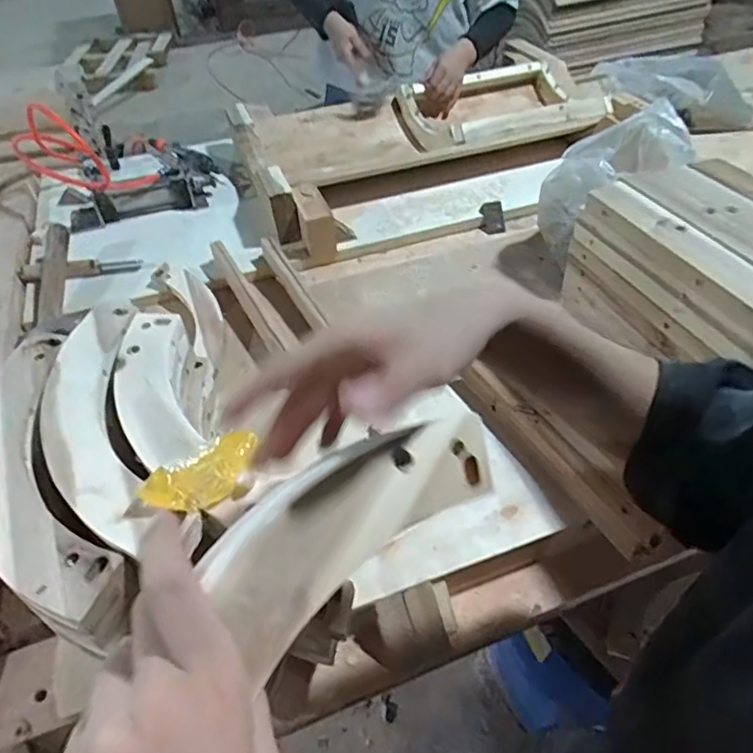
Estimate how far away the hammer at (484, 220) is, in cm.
105.5
